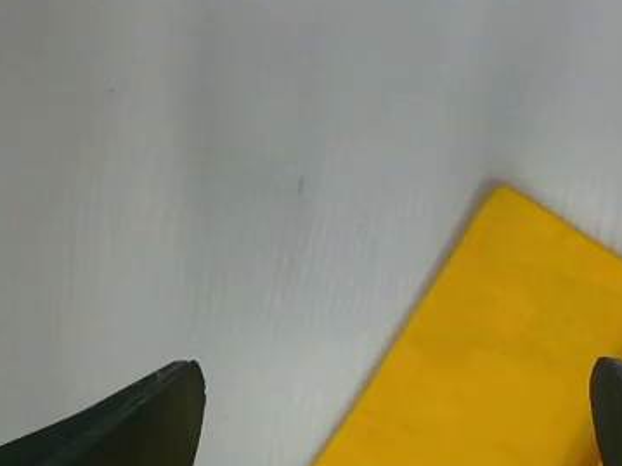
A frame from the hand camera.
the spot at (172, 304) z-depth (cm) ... 30.2
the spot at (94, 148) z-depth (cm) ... 29.4
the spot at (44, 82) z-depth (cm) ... 29.1
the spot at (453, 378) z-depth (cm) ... 30.1
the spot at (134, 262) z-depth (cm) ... 30.0
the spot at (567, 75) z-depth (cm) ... 28.1
